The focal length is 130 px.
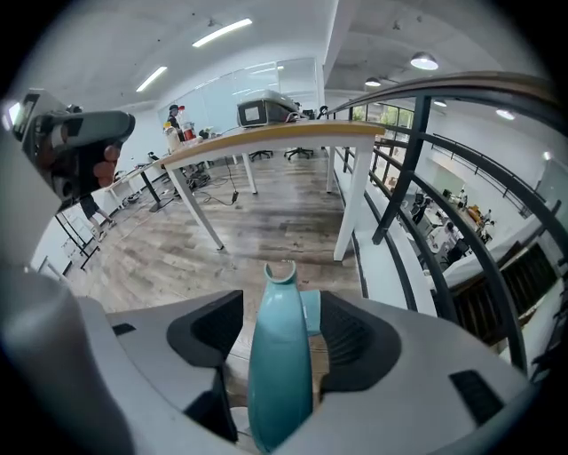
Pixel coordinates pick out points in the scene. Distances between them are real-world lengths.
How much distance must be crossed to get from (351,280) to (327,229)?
448 millimetres

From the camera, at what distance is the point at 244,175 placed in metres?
2.215

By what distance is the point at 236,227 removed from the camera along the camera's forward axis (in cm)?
121.4

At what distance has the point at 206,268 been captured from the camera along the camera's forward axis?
0.912m

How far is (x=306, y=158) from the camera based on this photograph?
8.268 ft

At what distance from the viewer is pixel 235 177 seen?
2.212 meters

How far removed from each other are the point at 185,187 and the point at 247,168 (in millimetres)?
876

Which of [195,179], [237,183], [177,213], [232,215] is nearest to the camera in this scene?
[232,215]

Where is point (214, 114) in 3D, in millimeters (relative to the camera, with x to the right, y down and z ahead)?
(-1963, -3176, 2895)

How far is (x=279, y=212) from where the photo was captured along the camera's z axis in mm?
1297

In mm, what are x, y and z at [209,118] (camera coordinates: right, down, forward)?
(-2137, -3120, 2981)

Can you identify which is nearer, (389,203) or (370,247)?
(389,203)

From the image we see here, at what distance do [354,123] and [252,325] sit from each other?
97.8 centimetres

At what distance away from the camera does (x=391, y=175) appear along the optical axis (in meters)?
5.208

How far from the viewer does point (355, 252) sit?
0.852 meters

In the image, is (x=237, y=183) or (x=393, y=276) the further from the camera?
(x=237, y=183)

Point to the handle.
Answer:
[281, 356]

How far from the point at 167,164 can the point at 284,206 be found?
1.038m
